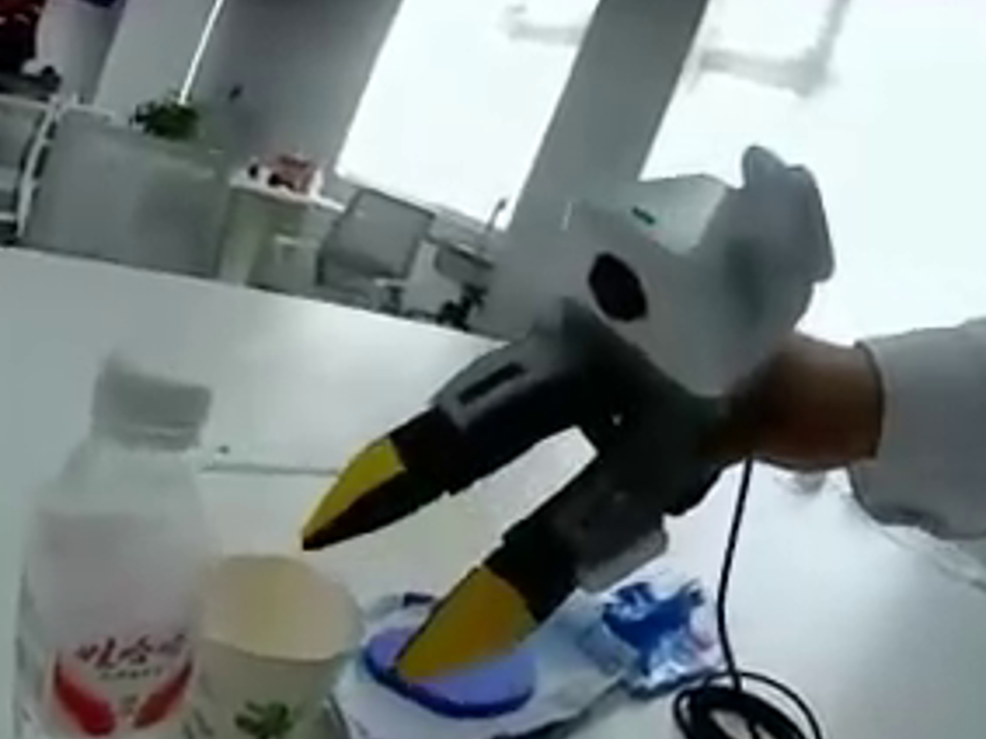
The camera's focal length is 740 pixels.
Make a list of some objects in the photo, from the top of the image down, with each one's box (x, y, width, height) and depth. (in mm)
- green potted plant: [132, 98, 70, 45]; 3350 mm
- office chair: [307, 185, 129, 129]; 3250 mm

